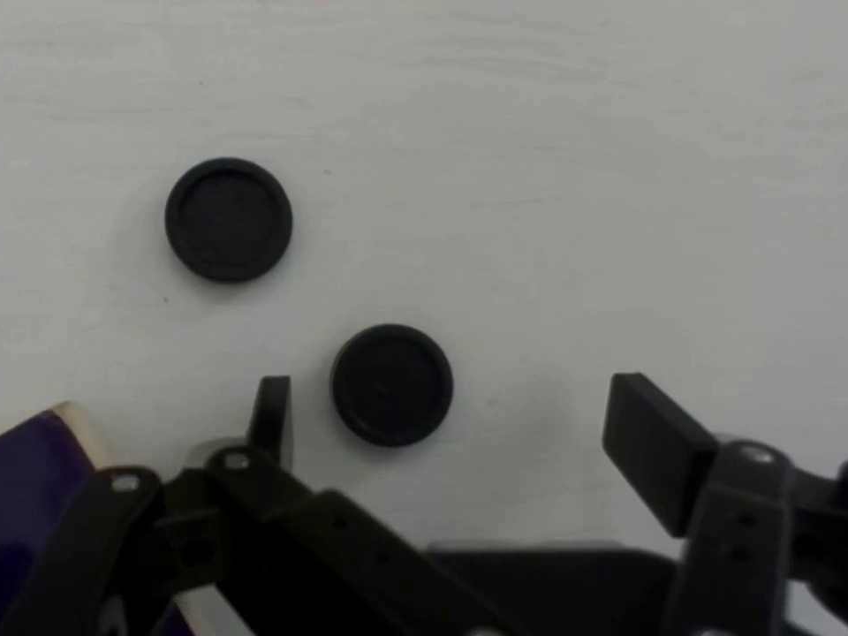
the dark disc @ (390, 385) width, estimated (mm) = 31
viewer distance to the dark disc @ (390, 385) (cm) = 16.3
